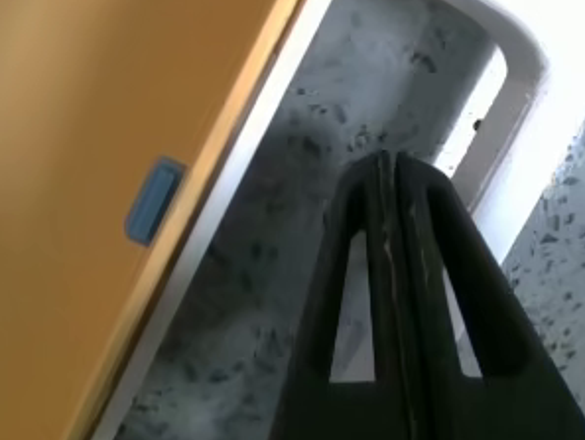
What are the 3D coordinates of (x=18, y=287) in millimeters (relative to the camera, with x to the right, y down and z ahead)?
(-62, 15, 150)

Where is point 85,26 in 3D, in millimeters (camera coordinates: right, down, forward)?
(-43, -41, 136)

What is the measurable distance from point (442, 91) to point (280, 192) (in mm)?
44

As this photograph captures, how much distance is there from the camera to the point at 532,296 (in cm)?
15.9

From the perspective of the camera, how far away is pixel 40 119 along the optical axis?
0.464ft

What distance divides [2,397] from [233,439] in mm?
56

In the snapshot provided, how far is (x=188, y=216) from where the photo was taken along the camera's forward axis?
0.107 meters

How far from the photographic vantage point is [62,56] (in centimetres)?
13.8

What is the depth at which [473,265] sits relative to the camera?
0.343 ft

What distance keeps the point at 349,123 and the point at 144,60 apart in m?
0.046

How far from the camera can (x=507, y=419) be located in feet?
0.264

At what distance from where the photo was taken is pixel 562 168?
0.494 feet

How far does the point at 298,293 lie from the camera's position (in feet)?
0.504

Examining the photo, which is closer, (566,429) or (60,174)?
(566,429)

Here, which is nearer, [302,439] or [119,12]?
[302,439]

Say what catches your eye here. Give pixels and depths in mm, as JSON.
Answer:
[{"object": "handle", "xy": [558, 30], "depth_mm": 133}]

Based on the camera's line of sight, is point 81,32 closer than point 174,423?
Yes

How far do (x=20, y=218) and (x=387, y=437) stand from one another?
0.326ft
